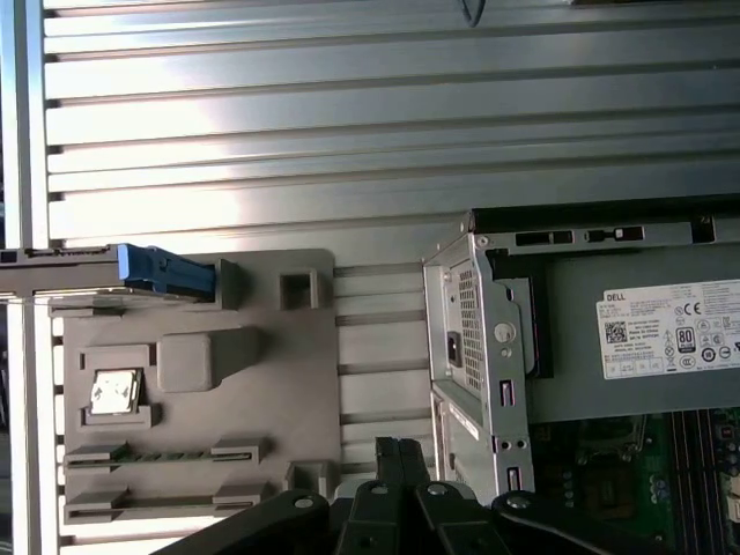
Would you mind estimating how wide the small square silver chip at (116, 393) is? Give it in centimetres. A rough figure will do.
~3 cm.
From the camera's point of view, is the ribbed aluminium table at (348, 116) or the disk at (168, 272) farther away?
The ribbed aluminium table.
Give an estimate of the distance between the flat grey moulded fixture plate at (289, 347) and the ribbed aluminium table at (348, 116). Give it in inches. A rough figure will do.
~8 in.
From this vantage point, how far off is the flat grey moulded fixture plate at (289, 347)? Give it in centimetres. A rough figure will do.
~37 cm.
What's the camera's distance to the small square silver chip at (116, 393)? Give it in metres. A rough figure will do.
~0.35 m.
